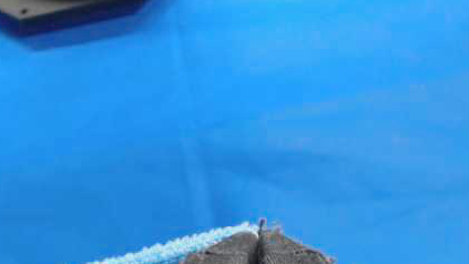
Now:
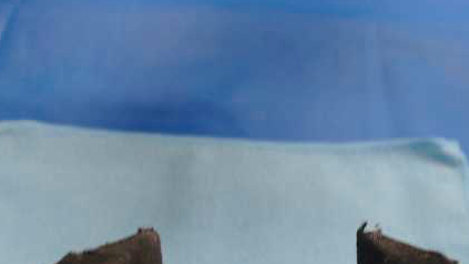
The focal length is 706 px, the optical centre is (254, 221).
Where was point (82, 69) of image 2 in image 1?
out of view
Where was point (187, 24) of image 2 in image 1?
out of view
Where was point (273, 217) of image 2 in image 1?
out of view
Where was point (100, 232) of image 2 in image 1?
out of view
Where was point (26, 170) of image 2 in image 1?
out of view
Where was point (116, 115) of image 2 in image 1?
out of view
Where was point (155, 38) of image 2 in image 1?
out of view
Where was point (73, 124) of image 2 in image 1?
out of view
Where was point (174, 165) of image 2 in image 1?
out of view
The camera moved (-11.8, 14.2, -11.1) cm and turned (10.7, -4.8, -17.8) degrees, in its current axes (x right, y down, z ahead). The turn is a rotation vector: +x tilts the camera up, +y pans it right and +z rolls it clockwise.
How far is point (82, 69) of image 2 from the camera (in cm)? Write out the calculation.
Same point in image 1: out of view, so can't triangulate
Depth: about 49.4 cm
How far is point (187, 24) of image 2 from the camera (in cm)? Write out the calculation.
Same point in image 1: out of view, so can't triangulate
Depth: about 53.3 cm
